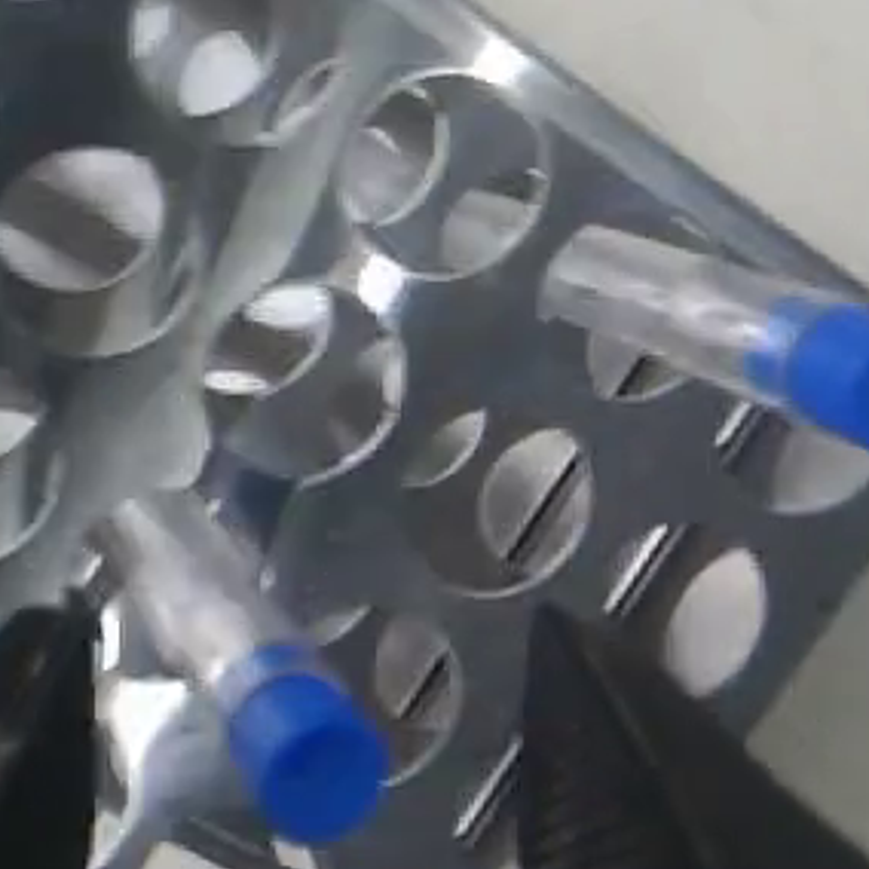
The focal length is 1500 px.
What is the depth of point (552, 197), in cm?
15.9
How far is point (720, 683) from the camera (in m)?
0.17
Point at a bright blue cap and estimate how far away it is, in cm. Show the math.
Location: (310, 757)
Edges: (252, 692), (359, 821)
Size in the image = sqrt((359 - 252)^2 + (821 - 692)^2) = 168 px
Physical size: about 1.5 cm
Depth = focal length * physical size / size in the image = 1500 * 1.5 / 168 = 13.4 cm
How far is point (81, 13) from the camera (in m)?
0.15
